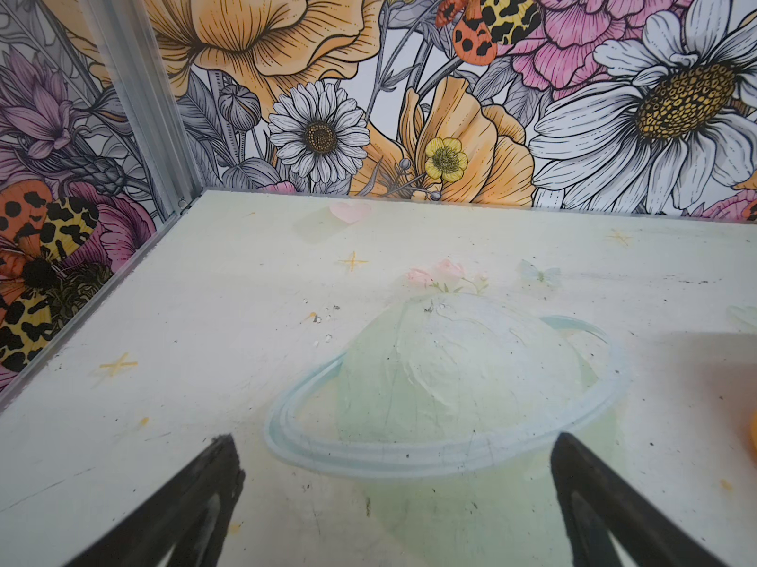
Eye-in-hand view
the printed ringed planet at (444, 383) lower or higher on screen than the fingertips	Higher.
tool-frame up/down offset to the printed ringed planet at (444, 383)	3.3 in down.
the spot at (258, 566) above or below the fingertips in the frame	Below.
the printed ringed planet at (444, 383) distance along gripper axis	4.4 in.
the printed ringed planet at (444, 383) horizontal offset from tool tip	1.5 in right.
